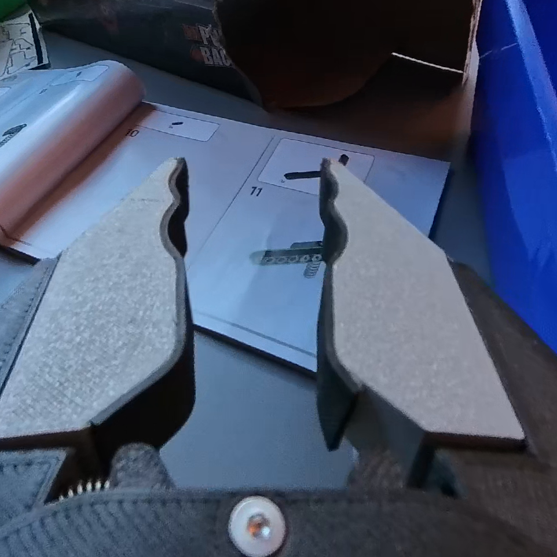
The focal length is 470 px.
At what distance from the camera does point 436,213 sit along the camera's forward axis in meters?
0.219

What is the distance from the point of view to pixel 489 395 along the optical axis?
0.240 feet

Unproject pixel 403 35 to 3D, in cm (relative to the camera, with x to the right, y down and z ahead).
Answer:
(7.4, -14.5, 25.9)

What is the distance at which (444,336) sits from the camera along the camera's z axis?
3.21 inches

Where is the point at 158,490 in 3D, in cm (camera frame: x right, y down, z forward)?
(-1.4, 2.4, 5.9)

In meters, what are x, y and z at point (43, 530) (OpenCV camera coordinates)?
(-0.025, 0.026, 0.053)

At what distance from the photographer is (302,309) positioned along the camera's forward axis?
198 millimetres

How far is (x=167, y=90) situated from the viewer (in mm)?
303

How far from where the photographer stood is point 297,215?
0.226 m

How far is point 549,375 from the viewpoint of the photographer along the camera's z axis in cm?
7.7

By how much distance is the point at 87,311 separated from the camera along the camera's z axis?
0.268ft

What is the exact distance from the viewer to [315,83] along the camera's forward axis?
271mm
